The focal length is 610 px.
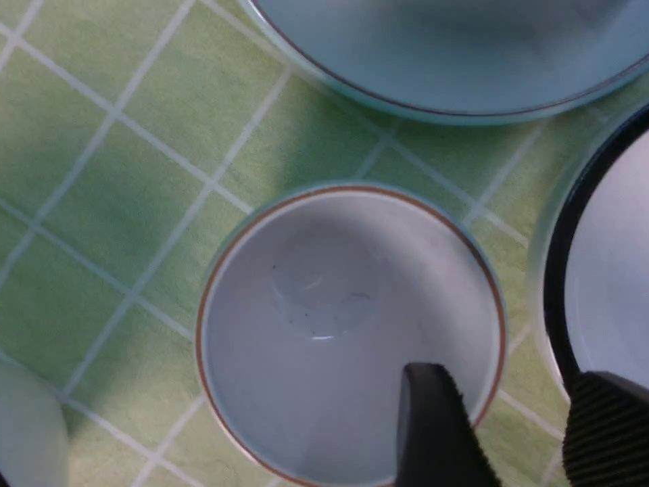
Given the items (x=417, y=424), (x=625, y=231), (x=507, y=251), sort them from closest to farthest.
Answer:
(x=417, y=424)
(x=625, y=231)
(x=507, y=251)

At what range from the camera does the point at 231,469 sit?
21.5cm

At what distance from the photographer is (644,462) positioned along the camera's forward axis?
0.319 ft

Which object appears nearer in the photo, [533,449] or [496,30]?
[496,30]

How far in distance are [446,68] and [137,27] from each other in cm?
10.0

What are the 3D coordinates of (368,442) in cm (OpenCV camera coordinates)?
(1.1, 5.2, 16.0)

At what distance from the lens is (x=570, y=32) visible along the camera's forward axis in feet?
0.649

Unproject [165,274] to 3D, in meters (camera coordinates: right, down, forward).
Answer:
(-0.054, 0.011, 0.205)

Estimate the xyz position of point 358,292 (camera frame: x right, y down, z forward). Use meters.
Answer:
(0.012, 0.017, 0.211)

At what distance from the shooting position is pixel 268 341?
0.677 feet

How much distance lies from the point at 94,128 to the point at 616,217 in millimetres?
165

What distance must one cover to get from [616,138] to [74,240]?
0.541ft

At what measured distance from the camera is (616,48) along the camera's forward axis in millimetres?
194

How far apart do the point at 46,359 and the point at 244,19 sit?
0.133m

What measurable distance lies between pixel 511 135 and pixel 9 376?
180mm

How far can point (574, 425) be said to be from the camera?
11.6 centimetres

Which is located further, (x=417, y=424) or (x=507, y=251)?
(x=507, y=251)

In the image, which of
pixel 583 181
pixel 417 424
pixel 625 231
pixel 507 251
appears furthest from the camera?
pixel 507 251

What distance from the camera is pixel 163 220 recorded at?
0.203 meters

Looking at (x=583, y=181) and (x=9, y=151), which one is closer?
(x=583, y=181)

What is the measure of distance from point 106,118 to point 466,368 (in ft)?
0.449

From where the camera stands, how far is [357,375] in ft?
0.632

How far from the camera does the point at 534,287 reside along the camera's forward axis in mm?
173
